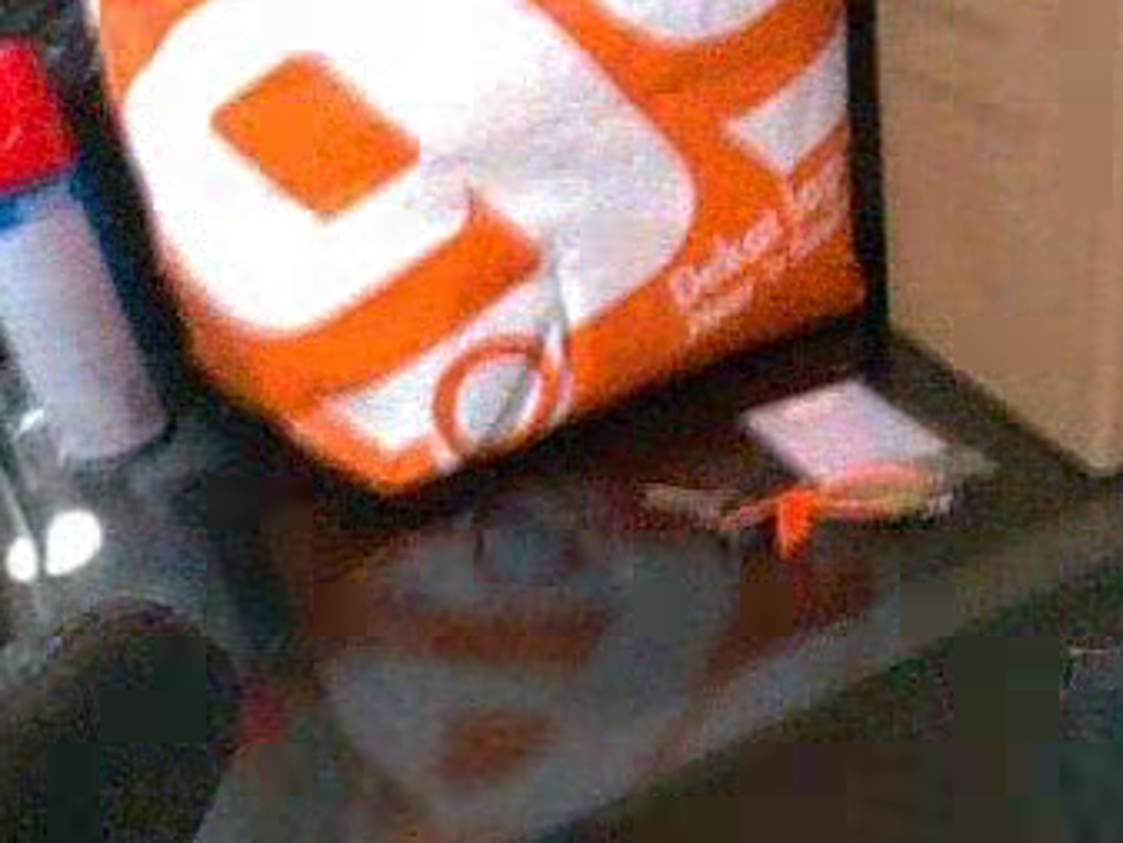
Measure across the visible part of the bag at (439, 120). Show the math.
Physical size ≈ 31.5 cm
Edges: (130, 140), (845, 95)
Size in pixels = √((845 - 130)² + (140 - 95)²) = 716 px
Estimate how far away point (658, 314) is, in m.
0.604
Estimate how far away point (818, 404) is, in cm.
60.2
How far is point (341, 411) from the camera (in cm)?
59.0
